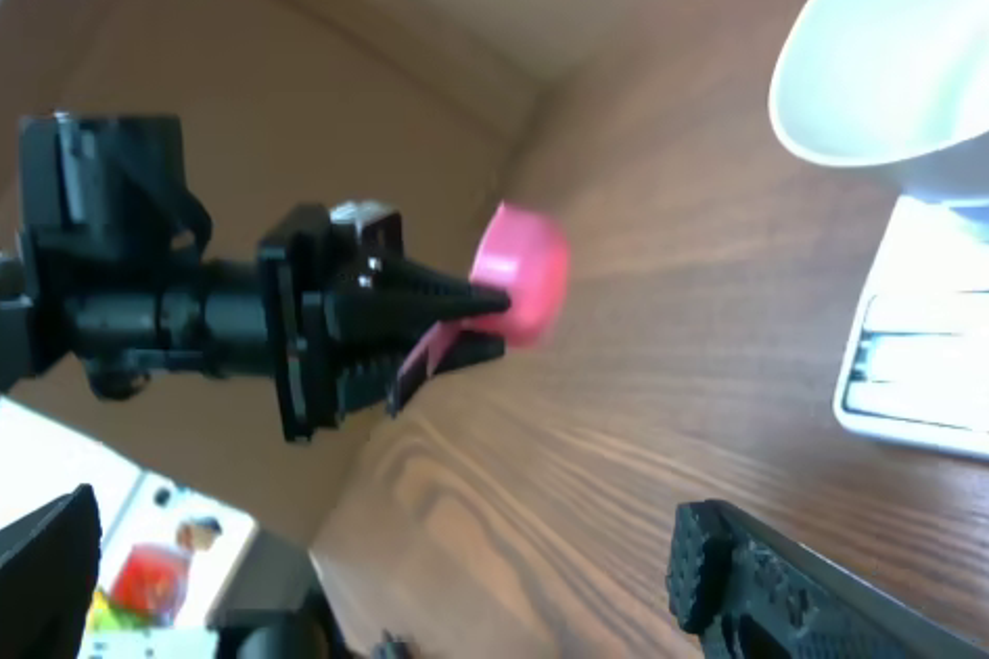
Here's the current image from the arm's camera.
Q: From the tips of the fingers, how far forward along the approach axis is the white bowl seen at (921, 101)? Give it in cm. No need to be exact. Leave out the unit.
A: 23
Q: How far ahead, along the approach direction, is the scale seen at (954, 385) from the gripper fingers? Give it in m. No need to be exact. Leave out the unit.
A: 0.15
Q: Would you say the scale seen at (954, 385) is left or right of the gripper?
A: right
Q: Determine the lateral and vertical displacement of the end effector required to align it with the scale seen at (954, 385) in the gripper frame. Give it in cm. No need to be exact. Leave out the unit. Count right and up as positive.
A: [21, -7]
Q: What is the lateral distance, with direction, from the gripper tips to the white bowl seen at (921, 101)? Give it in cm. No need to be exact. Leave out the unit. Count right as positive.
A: 23
